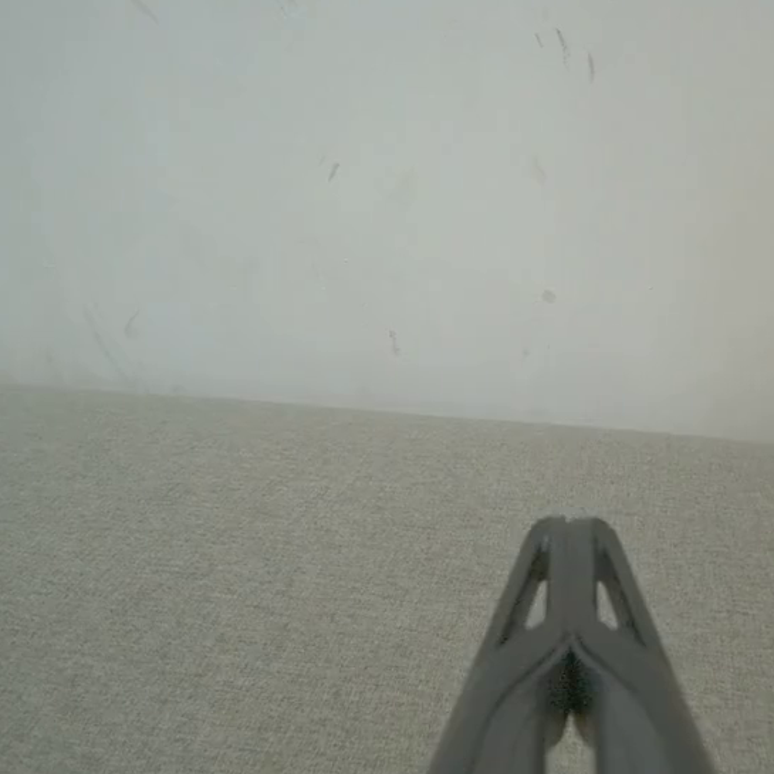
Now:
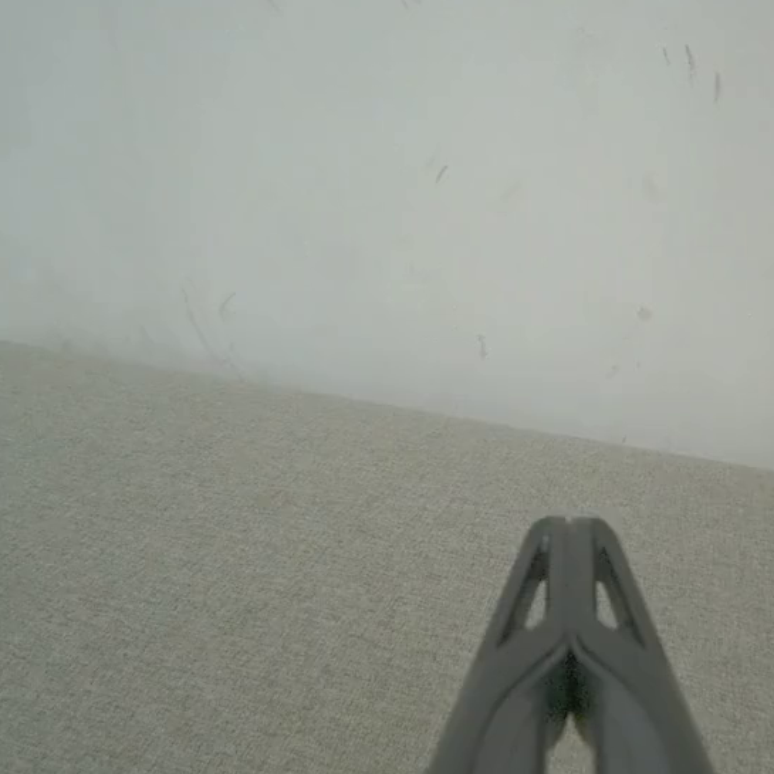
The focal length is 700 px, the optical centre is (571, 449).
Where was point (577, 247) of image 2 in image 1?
[477, 235]
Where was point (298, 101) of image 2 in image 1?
[187, 111]
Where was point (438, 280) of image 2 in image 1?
[343, 279]
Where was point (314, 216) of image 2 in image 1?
[213, 225]
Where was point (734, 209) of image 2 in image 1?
[624, 186]
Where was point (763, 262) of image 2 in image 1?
[657, 235]
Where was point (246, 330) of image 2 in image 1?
[155, 347]
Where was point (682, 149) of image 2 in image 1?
[567, 131]
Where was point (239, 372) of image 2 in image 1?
[152, 391]
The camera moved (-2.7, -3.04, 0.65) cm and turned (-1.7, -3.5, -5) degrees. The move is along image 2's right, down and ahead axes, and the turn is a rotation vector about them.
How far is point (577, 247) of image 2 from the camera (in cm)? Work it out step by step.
Match in image 1: (477, 235)
Lens distortion: small
Corrected for the turn = (477, 235) rotated by (1.7, 3.5, 5) degrees = (539, 208)
Shift in y = 208 - 247 = -39 px
Pixels from centre = 208 - 449 = -241 px
Depth = (focal length × move down - pixels from centre × move ahead) / shift = (700 × (-3.04) - (-241) × 0.65) / (-39) = (-2128 - (-156.65)) / (-39) = -1971.35 / (-39) = 50.5 cm
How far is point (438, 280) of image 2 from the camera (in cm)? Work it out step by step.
Match in image 1: (343, 279)
Lens distortion: small
Corrected for the turn = (343, 279) rotated by (1.7, 3.5, 5) degrees = (404, 243)
Shift in y = 243 - 280 = -37 px
Pixels from centre = 243 - 449 = -206 px
Depth = (focal length × move down - pixels from centre × move ahead) / shift = (700 × (-3.04) - (-206) × 0.65) / (-37) = (-2128 - (-133.9)) / (-37) = -1994.1 / (-37) = 53.9 cm
